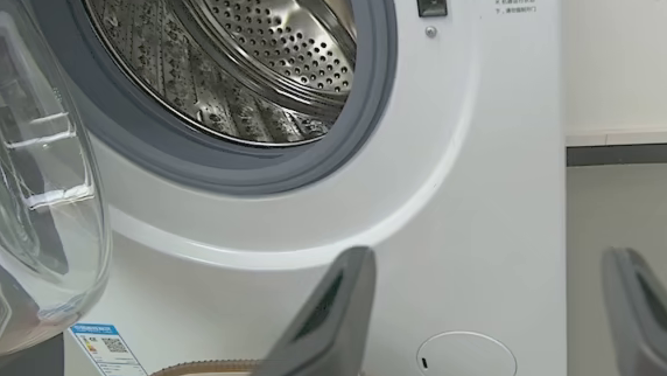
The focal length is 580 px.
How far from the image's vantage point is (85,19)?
0.635 meters

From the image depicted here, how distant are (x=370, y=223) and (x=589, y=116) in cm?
65.4

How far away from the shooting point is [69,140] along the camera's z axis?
44.1 centimetres

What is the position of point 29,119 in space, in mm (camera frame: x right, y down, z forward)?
(-182, -41, 409)

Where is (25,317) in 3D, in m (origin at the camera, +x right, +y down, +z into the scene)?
(-0.156, 0.068, 0.337)

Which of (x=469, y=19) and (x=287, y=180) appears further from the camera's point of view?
(x=287, y=180)

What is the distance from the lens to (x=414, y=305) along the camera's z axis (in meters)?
0.600

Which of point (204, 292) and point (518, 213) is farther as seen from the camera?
point (204, 292)

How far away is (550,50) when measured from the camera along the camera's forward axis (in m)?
0.412

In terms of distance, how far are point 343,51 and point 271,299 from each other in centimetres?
41.0

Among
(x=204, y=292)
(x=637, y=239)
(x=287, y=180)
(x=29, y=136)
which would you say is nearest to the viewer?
(x=29, y=136)

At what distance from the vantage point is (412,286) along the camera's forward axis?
585 mm

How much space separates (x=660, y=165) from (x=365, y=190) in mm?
758

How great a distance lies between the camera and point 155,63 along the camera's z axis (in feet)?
2.779

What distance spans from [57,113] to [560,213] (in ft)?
1.269

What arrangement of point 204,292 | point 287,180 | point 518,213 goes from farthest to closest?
point 204,292
point 287,180
point 518,213

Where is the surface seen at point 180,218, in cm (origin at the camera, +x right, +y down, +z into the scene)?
(-15.4, 3.3, 65.2)

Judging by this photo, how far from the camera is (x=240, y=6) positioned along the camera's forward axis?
3.032ft

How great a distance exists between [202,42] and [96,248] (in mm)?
602

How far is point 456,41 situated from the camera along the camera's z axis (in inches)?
17.82

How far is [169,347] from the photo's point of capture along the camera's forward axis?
76.0cm

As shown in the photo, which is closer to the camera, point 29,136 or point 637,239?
point 29,136

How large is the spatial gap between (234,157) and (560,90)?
34.1 centimetres
